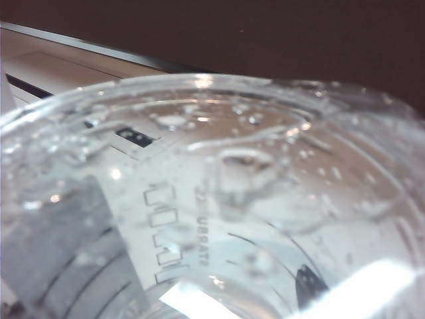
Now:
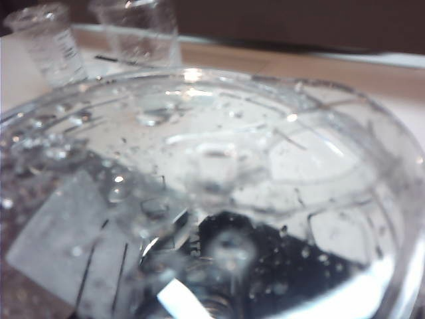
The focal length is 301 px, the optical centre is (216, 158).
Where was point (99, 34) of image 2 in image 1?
[18, 39]
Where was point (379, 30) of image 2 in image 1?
[390, 77]
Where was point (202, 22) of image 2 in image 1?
[131, 36]
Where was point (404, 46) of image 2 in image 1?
out of view
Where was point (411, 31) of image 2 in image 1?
out of view
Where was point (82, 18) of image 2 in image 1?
[4, 18]
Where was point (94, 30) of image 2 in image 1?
[17, 34]
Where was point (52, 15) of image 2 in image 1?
out of view
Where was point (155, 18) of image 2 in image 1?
out of view
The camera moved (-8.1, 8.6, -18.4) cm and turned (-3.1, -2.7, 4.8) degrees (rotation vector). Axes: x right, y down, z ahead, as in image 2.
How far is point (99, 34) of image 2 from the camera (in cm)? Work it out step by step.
In image 1: (18, 39)
Lens distortion: small
With the camera's turn undone = (18, 39) rotated by (3.1, 2.7, -4.8) degrees = (24, 40)
Disparity in x = 24 − 99 = -75 px
Pixels from centre = 24 − 216 = -192 px
Depth = (focal length × move right − pixels from centre × move ahead) ÷ disparity = (301 × (-8.1) − (-192) × (-18.4)) ÷ (-75) = (-2438.1 − 3532.8) ÷ (-75) = -5970.9 ÷ (-75) = 79.6 cm
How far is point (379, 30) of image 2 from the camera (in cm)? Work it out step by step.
In image 1: (390, 77)
Lens distortion: small
With the camera's turn undone = (390, 77) rotated by (3.1, 2.7, -4.8) degrees = (404, 41)
Disparity in x = 404 − 379 = 25 px
Pixels from centre = 404 − 216 = 188 px
Depth = (focal length × move right − pixels from centre × move ahead) ÷ disparity = (301 × (-8.1) − 188 × (-18.4)) ÷ 25 = (-2438.1 − (-3459.2)) ÷ 25 = 1021.1 ÷ 25 = 40.8 cm
